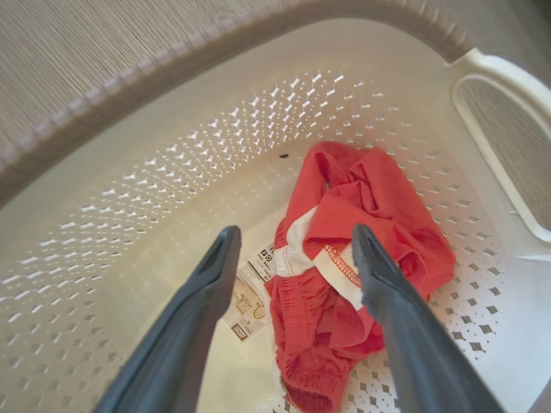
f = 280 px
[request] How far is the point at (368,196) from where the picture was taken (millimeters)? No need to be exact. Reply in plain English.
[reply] Roughly 186 millimeters.
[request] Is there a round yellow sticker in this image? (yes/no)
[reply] no
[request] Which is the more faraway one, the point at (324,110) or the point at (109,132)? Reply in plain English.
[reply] Looks like the point at (324,110).
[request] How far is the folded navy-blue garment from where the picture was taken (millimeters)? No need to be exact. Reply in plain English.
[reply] I don't see any folded navy-blue garment in this image.
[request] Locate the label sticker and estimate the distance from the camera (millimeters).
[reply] (248,295), 252 millimeters
